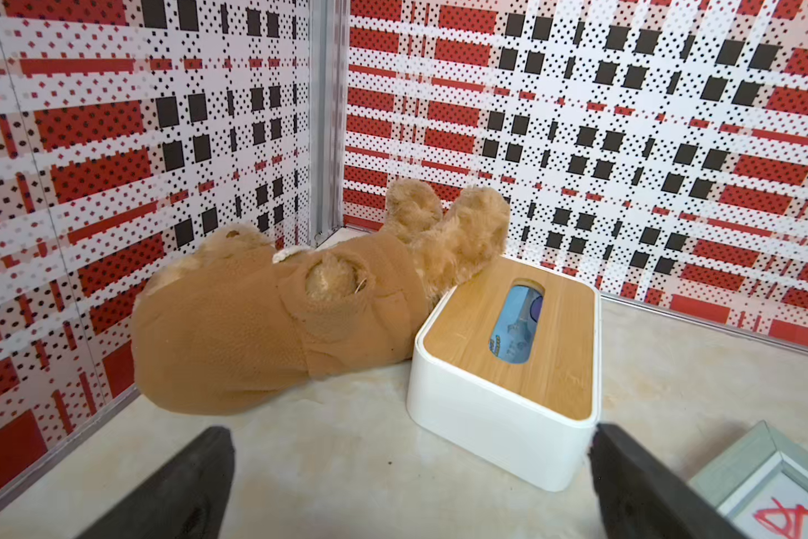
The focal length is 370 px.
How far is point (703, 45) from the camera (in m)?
0.401
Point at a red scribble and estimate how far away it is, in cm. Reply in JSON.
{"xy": [794, 515], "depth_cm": 24.5}
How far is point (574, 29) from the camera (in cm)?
43.0
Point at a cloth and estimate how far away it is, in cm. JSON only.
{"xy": [234, 337], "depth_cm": 23.7}
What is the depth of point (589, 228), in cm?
50.5
